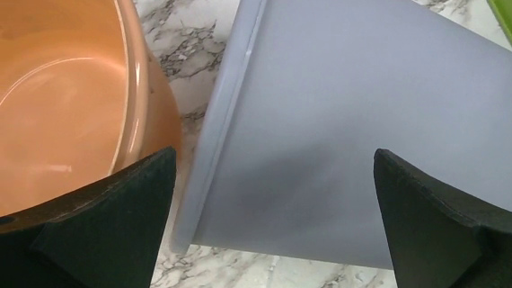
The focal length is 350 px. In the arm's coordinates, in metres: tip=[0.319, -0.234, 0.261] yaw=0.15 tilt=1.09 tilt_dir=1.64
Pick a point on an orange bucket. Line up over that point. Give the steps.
Orange bucket: pixel (88, 108)
Going straight down, the gripper lands at: (250, 176)
Offset right in the image ≈ -0.173 m
Offset up in the image ≈ 0.069 m
Image right, in the arm's axes = (cos(yaw), sin(yaw)) = (cos(0.15), sin(0.15)) = (0.989, 0.149)
Image up, in the arm's axes = (-sin(yaw), cos(yaw)) = (-0.149, 0.989)
Move = offset right × image right + offset up × image up = -0.173 × (0.989, 0.149) + 0.069 × (-0.149, 0.989) = (-0.181, 0.042) m
Target = tip + move = (0.319, -0.234) + (-0.181, 0.042) = (0.138, -0.192) m
Length of the move = √((-0.181)² + 0.042²) = 0.186 m
Lined up before moving (within 0.02 m)? 0.186 ≥ 0.02, so no
